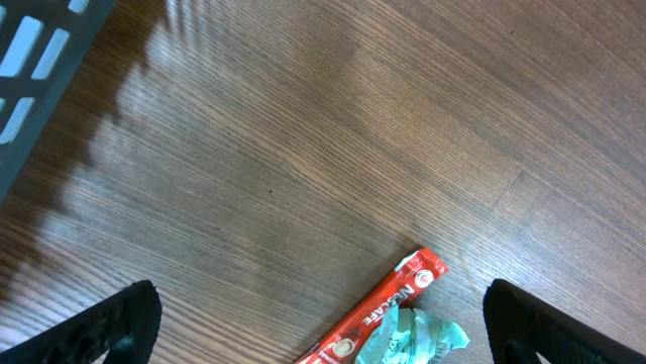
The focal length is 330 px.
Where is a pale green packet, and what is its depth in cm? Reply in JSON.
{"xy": [414, 338], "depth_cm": 22.5}
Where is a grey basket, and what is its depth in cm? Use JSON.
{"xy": [50, 28], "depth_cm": 14.2}
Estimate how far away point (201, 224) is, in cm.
23.1
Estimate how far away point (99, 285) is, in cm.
22.9
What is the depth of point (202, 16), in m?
0.21
